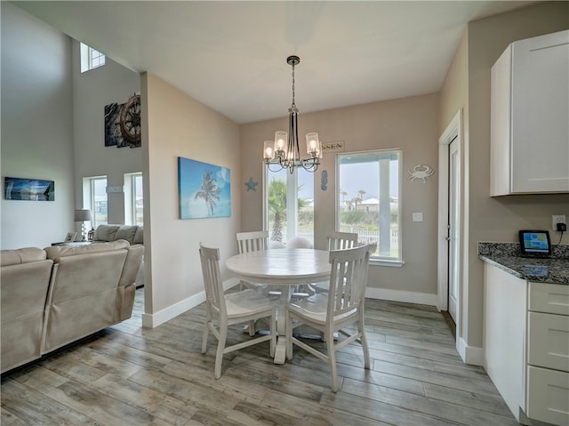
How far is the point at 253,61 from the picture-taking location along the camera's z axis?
7.93 feet

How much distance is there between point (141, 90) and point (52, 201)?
4.99 m

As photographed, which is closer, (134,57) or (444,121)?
(134,57)

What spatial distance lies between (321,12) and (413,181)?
2280 mm

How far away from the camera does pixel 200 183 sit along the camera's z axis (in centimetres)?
330

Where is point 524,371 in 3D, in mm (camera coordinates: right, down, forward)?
(1356, 896, 1365)

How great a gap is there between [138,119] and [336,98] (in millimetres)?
4307

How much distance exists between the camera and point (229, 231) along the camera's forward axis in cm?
401

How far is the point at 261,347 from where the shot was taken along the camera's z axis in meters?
2.23

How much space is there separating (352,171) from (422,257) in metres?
1.50

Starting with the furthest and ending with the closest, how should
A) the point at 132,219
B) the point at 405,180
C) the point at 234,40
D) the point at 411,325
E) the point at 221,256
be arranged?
1. the point at 132,219
2. the point at 221,256
3. the point at 405,180
4. the point at 411,325
5. the point at 234,40

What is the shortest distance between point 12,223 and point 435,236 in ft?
25.6

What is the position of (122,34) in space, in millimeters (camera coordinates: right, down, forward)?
(-1368, -1507, 2033)

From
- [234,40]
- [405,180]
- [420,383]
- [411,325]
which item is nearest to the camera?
[420,383]

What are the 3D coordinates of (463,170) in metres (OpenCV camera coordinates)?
(1.60, -0.38, 2.15)

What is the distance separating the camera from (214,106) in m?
3.49

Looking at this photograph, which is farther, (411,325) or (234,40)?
(411,325)

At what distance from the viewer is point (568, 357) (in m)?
1.28

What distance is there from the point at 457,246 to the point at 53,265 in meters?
3.63

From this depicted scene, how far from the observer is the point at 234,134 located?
4102mm

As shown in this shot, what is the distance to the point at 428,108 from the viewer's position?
3.12 m

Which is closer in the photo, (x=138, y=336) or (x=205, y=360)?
(x=205, y=360)

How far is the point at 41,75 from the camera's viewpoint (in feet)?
18.4
